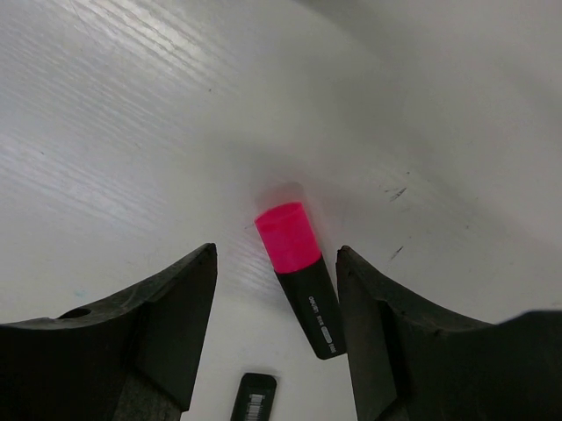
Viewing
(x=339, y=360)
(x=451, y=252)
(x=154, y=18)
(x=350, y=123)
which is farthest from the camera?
(x=339, y=360)

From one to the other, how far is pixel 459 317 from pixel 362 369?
0.04 m

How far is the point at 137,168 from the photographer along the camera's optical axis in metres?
0.17

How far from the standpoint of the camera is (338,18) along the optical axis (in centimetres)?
15.2

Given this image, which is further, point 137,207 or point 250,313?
point 250,313

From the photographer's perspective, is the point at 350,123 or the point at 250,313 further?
the point at 250,313

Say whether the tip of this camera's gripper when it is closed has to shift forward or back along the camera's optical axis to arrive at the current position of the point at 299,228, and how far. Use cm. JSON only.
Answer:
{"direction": "forward", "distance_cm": 2.5}

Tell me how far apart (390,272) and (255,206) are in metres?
0.09

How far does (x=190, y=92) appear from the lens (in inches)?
6.27

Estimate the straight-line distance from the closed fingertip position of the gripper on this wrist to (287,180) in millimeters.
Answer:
45

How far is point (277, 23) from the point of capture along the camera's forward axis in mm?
151

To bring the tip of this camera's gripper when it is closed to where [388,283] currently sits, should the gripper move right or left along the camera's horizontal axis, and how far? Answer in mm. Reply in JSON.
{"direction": "right", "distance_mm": 35}

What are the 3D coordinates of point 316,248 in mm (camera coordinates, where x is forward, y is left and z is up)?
(183, -15, -21)

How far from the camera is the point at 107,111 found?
6.28 inches

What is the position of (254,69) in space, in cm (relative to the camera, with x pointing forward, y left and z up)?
(15.8, 1.6, 6.4)

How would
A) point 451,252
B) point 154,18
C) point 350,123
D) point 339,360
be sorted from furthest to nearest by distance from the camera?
1. point 339,360
2. point 451,252
3. point 350,123
4. point 154,18

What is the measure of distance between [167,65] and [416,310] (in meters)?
0.14

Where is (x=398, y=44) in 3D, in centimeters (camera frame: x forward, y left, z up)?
(15.8, -5.1, 7.6)

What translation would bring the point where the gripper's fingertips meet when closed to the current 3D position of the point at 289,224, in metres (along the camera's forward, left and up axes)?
(0.023, -0.006, 0.011)

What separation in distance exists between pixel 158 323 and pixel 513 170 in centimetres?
19.2

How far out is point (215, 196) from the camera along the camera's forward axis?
0.18m

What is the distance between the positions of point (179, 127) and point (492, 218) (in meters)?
0.18

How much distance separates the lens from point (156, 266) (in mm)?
192

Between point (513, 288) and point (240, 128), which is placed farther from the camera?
point (513, 288)

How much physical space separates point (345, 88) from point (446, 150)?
64 millimetres

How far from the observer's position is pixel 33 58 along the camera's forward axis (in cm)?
14.9

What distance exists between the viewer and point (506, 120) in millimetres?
176
